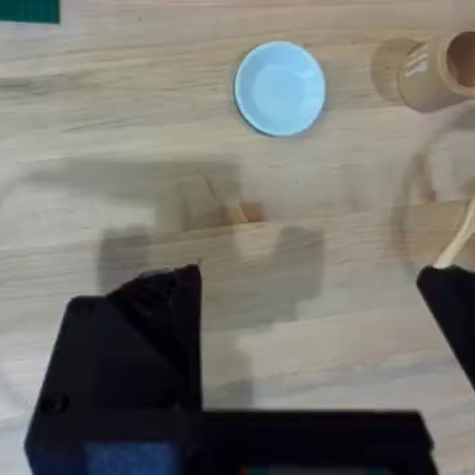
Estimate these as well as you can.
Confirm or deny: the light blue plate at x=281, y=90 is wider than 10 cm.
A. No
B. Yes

A.

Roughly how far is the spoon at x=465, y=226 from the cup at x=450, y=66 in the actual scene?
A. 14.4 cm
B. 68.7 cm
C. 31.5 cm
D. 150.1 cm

A.

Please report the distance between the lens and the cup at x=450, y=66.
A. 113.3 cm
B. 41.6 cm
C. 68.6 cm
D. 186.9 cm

B.

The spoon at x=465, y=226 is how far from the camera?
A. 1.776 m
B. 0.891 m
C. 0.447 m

C.

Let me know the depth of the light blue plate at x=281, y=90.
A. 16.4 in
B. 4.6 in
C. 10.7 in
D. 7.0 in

A.

